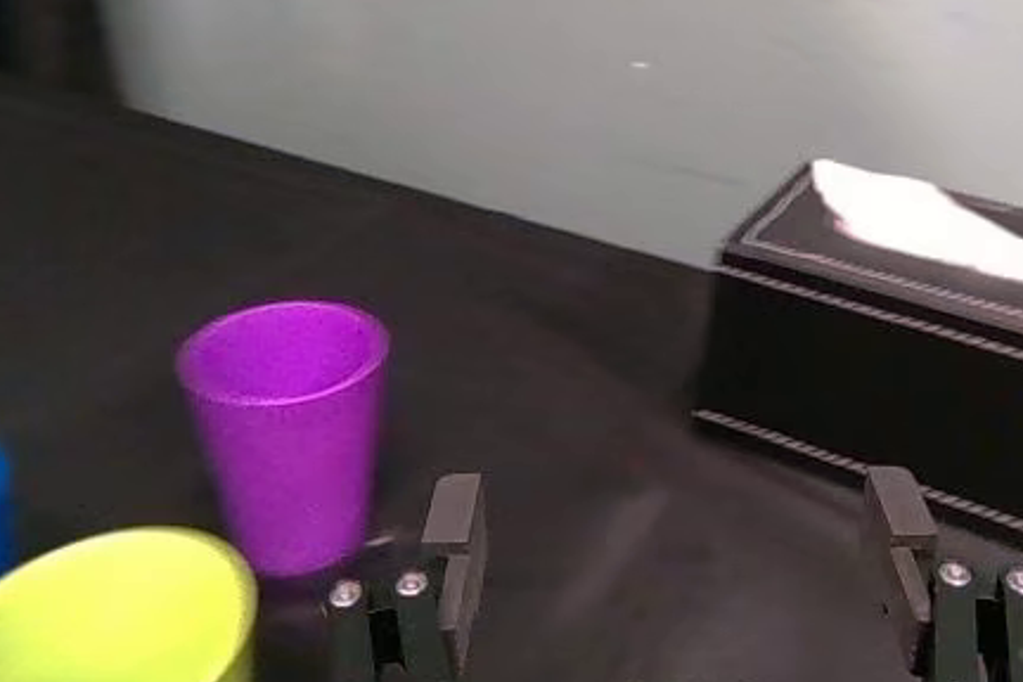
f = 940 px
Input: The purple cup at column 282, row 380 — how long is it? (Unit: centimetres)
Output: 9.5 centimeters
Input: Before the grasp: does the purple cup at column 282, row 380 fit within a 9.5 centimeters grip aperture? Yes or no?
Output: yes
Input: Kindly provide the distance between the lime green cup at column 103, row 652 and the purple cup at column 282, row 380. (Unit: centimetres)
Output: 12.9 centimeters
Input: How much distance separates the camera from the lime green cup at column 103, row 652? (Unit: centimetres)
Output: 23.4 centimeters
